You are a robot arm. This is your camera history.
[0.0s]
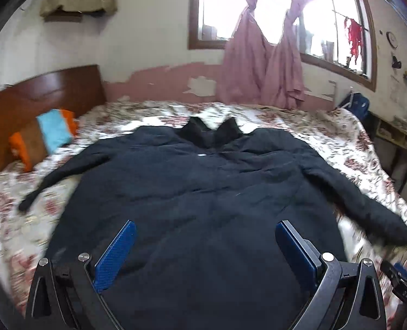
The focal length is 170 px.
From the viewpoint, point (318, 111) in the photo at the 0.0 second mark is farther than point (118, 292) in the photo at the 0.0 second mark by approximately 0.89 m.
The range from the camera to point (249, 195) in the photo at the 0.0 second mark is 0.30 m.
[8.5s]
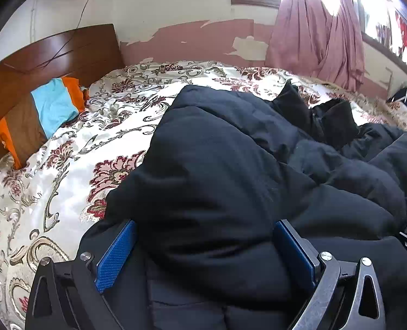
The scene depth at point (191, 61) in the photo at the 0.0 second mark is 1.15 m.
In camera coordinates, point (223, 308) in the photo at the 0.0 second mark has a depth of 0.12 m.
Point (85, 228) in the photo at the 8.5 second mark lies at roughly 0.10 m from the camera.
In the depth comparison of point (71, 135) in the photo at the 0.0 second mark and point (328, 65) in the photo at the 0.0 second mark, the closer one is point (71, 135) in the photo at the 0.0 second mark.
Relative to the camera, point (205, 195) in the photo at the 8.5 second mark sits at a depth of 0.09 m.
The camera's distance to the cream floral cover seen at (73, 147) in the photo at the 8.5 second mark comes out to 0.35 m.
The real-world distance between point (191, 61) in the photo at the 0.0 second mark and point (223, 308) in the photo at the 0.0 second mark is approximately 1.42 m.
